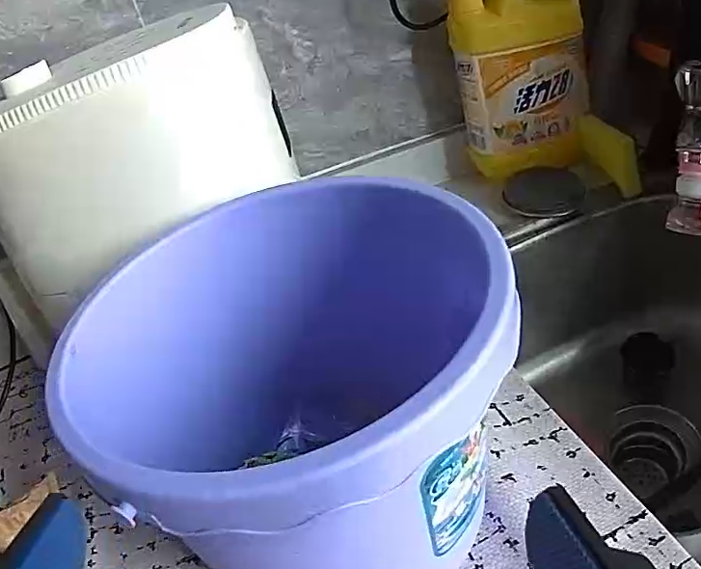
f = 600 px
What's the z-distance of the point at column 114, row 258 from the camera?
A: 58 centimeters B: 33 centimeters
B
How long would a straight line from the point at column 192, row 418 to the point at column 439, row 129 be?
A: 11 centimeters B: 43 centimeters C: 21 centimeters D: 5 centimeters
B
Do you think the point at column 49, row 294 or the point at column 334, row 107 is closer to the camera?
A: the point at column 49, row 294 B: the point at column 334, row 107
A
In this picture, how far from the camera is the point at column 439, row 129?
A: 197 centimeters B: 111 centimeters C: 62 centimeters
C
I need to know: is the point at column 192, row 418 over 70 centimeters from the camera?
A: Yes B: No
B
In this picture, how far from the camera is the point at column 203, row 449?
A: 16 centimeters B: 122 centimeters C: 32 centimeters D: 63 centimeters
C
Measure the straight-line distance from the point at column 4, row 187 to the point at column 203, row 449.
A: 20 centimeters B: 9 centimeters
A
